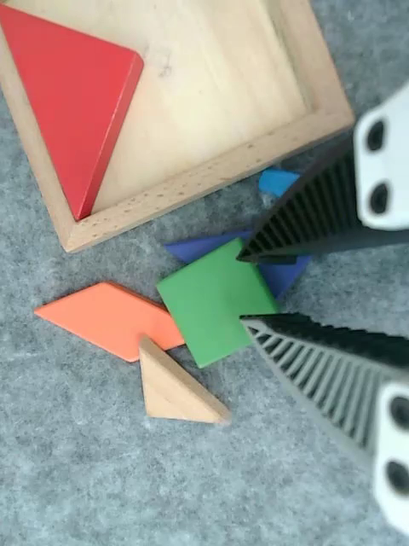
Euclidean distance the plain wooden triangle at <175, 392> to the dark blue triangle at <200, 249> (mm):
57
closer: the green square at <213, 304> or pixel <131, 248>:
green square at <213, 304>
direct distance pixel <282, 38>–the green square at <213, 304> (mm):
100
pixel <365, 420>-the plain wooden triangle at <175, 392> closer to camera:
pixel <365, 420>
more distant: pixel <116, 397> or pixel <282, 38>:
pixel <116, 397>
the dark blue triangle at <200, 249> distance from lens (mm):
147
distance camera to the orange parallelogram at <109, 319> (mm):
157
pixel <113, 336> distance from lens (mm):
158
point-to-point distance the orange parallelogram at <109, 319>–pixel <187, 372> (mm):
39
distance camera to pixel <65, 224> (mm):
159
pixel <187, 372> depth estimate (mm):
159
